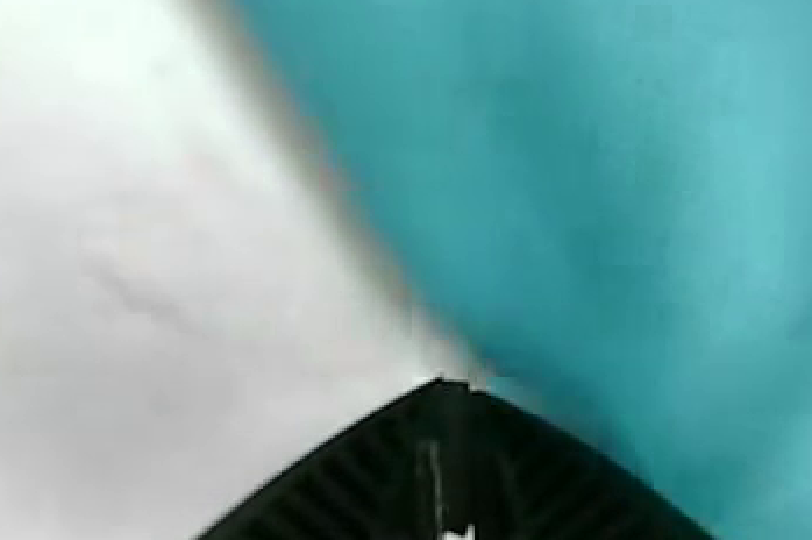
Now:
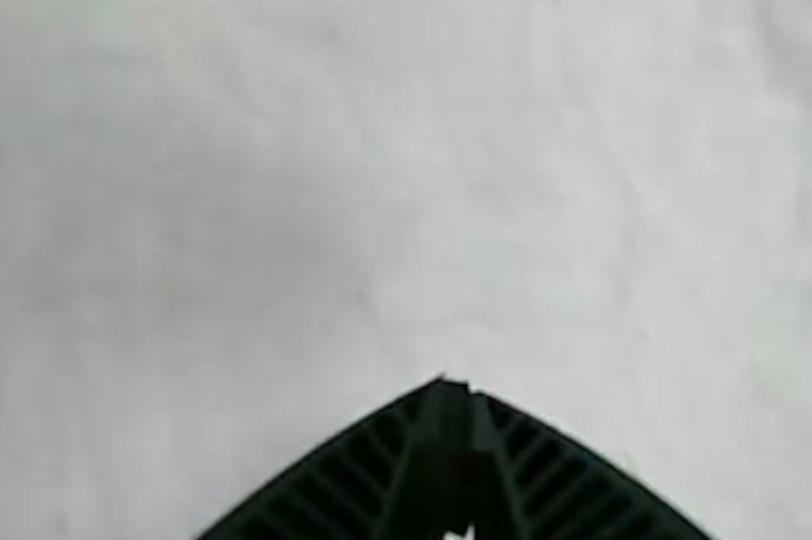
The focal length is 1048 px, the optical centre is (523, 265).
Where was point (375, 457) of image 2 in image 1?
on the gripper
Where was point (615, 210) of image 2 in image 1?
[49, 463]
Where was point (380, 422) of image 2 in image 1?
on the gripper
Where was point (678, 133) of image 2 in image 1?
[75, 379]
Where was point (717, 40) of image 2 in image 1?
[70, 284]
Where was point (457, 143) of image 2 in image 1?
out of view
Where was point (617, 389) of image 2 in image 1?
out of view
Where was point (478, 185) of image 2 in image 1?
out of view
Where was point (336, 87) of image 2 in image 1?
out of view
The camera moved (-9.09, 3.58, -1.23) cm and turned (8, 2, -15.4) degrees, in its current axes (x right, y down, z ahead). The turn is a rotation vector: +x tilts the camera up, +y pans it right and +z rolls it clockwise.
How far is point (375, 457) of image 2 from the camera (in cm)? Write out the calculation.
Same point in image 1: it moves with the camera, so can't triangulate
Estimated depth ≈ 11.5 cm
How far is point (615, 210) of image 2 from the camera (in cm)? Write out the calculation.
Same point in image 1: (49, 463)
Lens distortion: small
Corrected for the turn = (49, 463) rotated by (-8, -2, 15.4) degrees = (-67, 476)
Parallax in x = -67 - 615 = -682 px
Pixels from centre = -67 - 523 = -590 px
Depth = (focal length × move right - pixels from centre × move ahead) / parallax = (1048 × (-9.09) - (-590) × (-1.23)) / (-682) = (-9526.32 - 725.7) / (-682) = -10252.02 / (-682) = 15.0 cm
